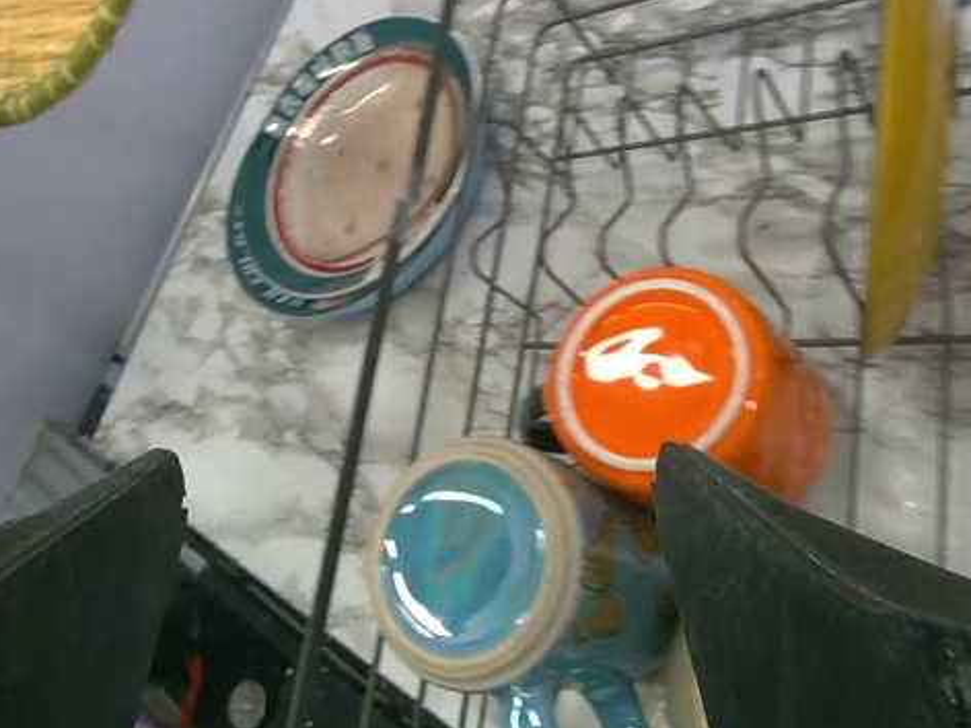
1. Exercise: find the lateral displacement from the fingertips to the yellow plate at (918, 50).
Right: 14.2 cm
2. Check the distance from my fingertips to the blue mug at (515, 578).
11.8 cm
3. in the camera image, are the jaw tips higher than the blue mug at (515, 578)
Yes
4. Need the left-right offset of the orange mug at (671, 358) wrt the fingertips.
Right: 8.3 cm
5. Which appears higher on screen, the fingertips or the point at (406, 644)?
The fingertips
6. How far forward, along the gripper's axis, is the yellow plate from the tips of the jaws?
13.3 cm
